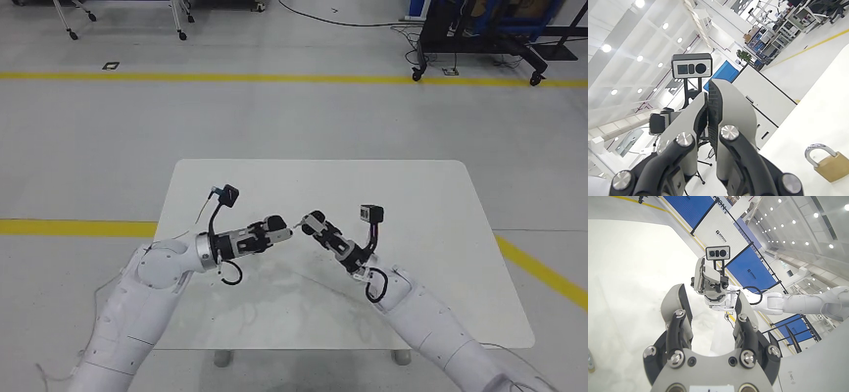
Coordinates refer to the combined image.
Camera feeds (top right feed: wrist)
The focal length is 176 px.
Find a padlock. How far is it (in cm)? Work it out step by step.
Position in the image: (831, 164)
Endpoints: (808, 146), (845, 175)
Size in pixels = sqrt((845 - 808)^2 + (175 - 146)^2) = 47 px
Physical size: about 6.1 cm
Depth = focal length * physical size / size in pixels = 176 * 6.1 / 47 = 22.8 cm
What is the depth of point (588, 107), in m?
4.442
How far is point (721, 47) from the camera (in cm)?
620.4
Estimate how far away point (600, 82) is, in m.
4.210
